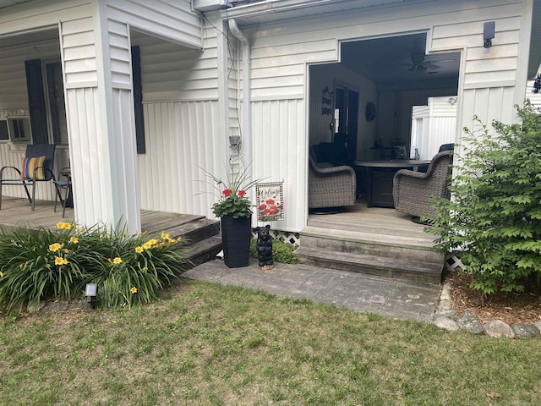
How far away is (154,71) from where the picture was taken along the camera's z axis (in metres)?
5.27

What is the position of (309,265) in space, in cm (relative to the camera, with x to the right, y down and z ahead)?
(44, 69, 448)

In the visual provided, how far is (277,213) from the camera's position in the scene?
15.6ft

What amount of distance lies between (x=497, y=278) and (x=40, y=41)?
256 inches

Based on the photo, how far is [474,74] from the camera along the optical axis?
12.6 ft

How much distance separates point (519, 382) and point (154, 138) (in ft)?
15.5

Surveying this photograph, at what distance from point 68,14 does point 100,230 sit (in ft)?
6.70

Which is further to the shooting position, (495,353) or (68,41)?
(68,41)

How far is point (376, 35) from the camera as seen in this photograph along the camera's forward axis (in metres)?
4.26

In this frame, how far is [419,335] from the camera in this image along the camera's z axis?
112 inches

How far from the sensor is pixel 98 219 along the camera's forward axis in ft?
13.0

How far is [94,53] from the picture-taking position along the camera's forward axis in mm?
3648

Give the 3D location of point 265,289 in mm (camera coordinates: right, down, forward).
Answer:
(-52, 815, 3771)

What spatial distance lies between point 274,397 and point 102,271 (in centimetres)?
202

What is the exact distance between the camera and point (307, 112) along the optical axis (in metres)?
4.70

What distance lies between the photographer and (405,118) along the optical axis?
34.4ft

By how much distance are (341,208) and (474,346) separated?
3073 millimetres

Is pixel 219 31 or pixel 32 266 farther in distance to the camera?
pixel 219 31

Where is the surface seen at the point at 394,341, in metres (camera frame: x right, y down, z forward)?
(0.86, 0.96, 2.79)

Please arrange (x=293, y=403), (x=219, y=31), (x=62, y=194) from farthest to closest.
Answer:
1. (x=62, y=194)
2. (x=219, y=31)
3. (x=293, y=403)

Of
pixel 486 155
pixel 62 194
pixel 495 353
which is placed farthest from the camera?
pixel 62 194

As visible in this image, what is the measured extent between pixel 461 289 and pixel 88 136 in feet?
12.4

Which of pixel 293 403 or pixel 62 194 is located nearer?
pixel 293 403
